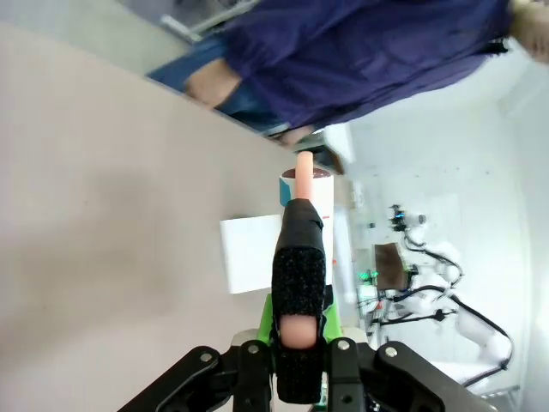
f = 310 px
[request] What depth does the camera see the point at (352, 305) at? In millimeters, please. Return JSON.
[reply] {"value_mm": 1050}
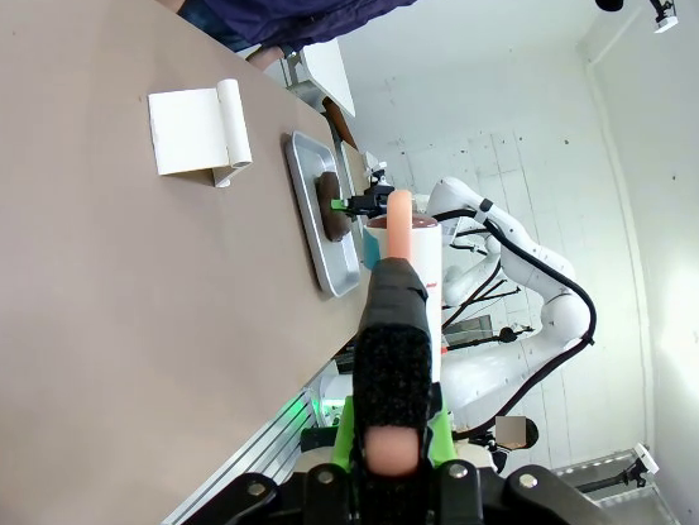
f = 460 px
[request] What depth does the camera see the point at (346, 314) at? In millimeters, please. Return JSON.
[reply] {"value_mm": 1075}
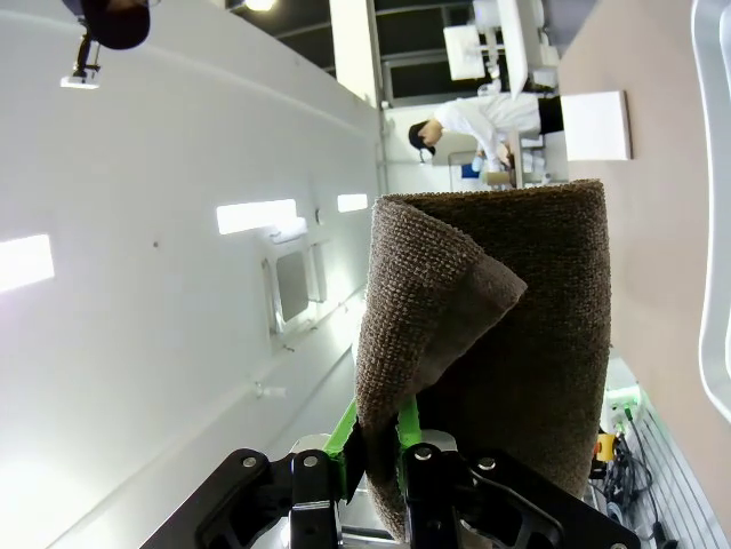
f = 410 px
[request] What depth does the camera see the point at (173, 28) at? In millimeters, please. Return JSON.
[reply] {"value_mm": 1930}
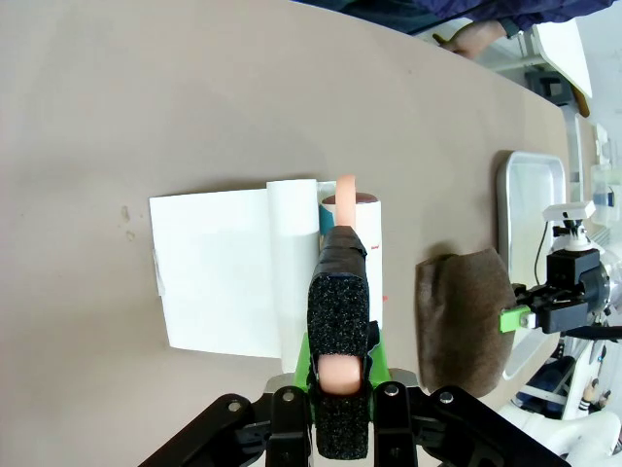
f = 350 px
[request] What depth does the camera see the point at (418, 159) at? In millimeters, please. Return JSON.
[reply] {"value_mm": 351}
